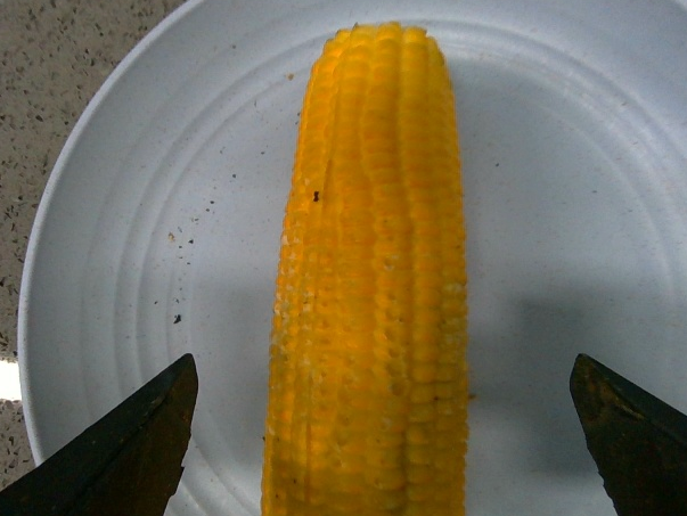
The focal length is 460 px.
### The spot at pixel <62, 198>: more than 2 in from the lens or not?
Yep

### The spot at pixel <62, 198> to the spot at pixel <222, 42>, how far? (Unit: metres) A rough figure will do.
0.06 m

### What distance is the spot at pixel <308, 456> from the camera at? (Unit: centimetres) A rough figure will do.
10 cm

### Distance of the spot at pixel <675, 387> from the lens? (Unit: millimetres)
132 mm

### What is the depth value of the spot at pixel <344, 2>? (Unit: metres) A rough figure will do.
0.13 m

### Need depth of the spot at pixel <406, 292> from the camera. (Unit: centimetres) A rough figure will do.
10 cm

